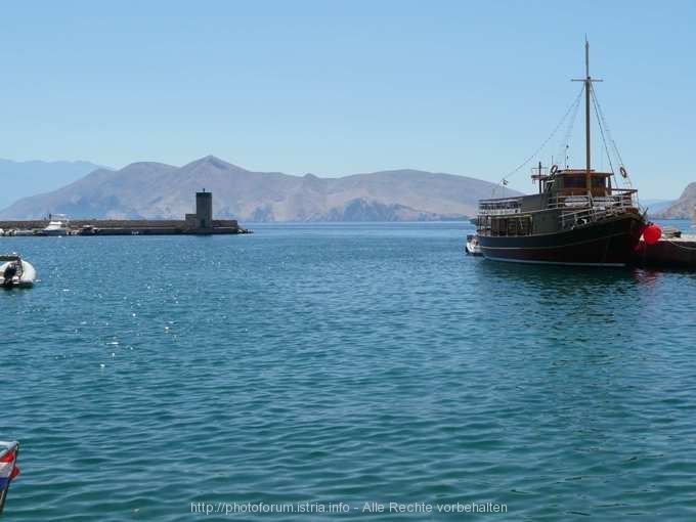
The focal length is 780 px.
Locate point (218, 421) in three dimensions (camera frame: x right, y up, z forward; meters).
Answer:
(-2.95, -3.65, 17.83)

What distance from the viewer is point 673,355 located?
26.4 meters

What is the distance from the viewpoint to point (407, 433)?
55.1 feet

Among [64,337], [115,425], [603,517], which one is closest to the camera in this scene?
[603,517]

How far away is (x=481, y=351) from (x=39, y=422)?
15432 millimetres

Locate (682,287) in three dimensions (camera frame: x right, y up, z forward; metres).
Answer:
(22.76, -1.78, 53.28)

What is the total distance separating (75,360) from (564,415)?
53.1 ft

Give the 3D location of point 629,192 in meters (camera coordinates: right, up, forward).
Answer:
(24.80, 5.99, 68.81)

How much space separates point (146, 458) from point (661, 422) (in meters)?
11.2

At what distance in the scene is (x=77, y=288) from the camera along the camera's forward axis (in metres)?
57.6

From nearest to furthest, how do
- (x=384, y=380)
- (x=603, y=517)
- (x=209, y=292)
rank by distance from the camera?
1. (x=603, y=517)
2. (x=384, y=380)
3. (x=209, y=292)

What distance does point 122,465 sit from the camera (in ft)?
48.2

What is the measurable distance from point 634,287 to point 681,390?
3409 centimetres

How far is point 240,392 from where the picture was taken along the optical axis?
2086 cm

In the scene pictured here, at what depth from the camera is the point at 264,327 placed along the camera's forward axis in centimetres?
3509

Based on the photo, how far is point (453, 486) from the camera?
44.4 feet

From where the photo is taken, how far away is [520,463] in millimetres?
14844

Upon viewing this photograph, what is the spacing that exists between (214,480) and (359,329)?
67.6ft

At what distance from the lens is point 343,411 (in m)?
18.6

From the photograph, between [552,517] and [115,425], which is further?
[115,425]

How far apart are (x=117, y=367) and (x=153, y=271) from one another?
5365 centimetres

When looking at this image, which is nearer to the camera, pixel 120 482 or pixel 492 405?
pixel 120 482

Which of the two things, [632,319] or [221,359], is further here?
[632,319]
